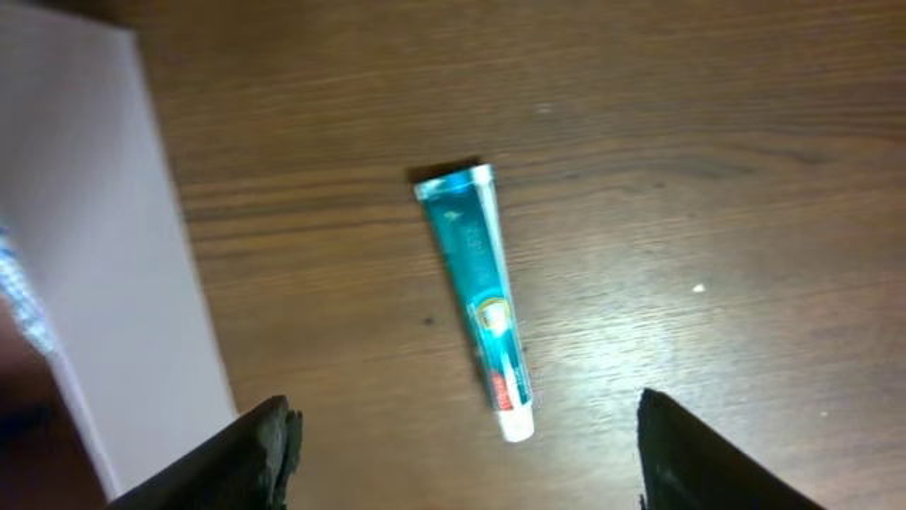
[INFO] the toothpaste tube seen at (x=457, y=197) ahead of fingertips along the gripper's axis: 5 inches
